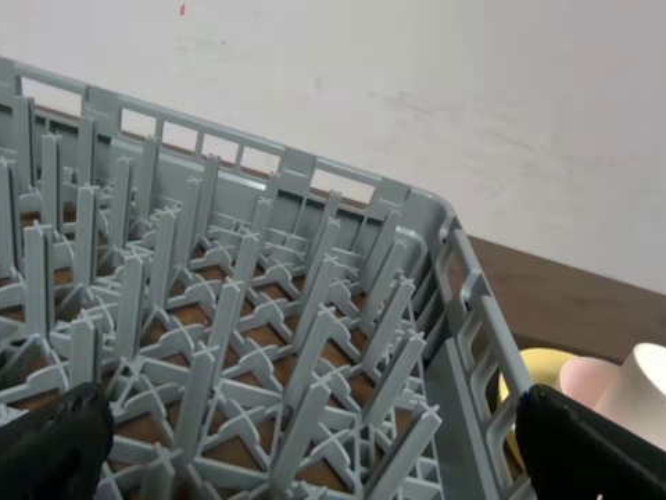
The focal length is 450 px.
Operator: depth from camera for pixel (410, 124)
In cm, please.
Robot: 57.5 cm
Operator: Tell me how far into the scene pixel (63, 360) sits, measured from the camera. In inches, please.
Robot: 10.8 in
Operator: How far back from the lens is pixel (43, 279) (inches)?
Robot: 9.8 in
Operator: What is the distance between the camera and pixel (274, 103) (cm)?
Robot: 56.4 cm
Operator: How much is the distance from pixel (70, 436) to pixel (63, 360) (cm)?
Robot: 23.5 cm
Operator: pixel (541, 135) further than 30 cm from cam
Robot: yes
